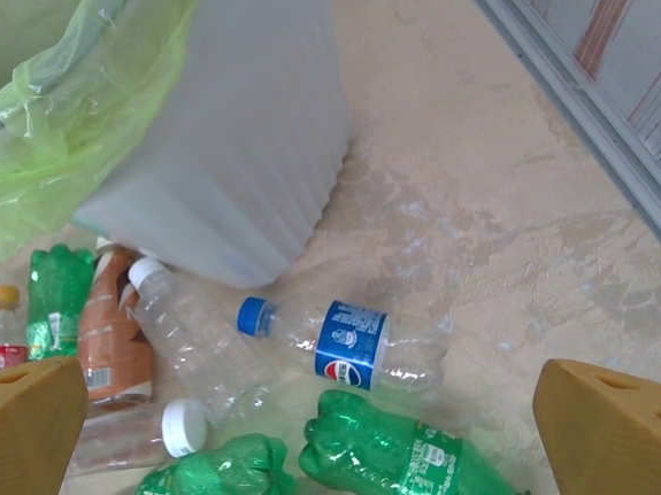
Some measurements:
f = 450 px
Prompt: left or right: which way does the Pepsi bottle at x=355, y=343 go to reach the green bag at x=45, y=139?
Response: left

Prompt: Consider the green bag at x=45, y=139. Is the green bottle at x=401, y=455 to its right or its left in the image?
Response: right

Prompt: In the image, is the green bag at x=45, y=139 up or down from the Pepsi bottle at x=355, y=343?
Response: up

